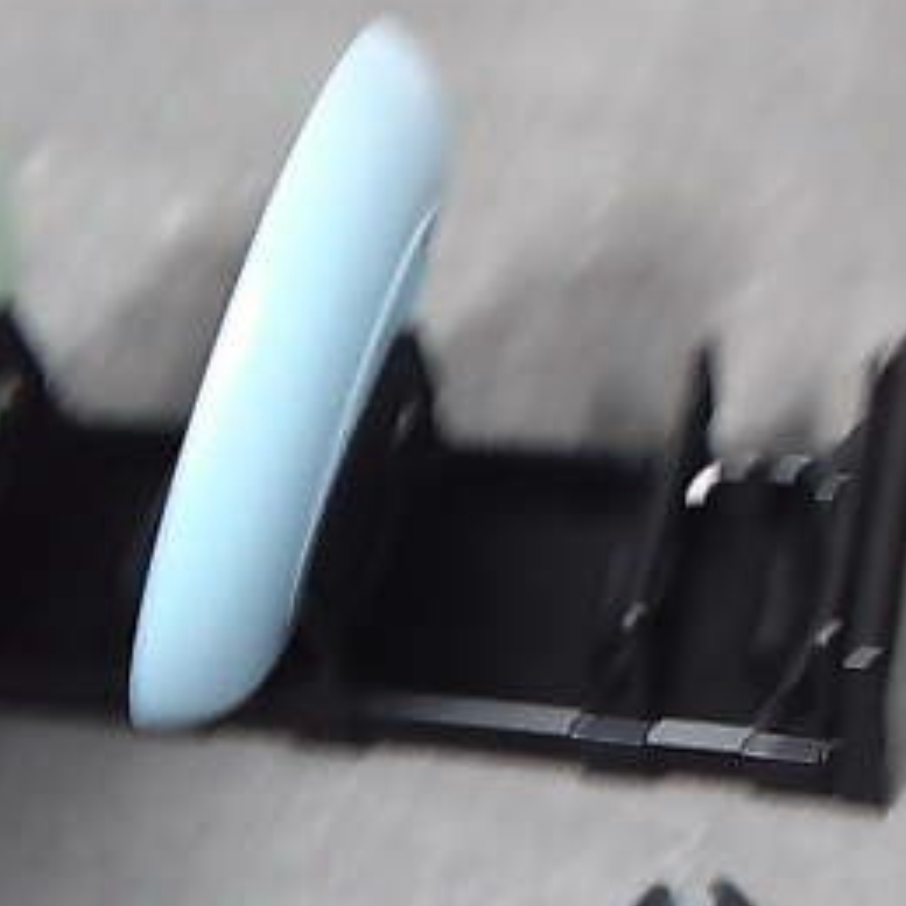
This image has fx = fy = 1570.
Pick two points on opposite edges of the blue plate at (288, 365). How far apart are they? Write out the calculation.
True span ≈ 19.1 cm
Edge pixels: (160, 730), (418, 46)
Span in pixels = √((418 - 160)² + (730 - 46)²) = 731 px
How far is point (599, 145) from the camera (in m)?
0.65
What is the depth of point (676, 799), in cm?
47.2
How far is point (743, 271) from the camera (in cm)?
59.8
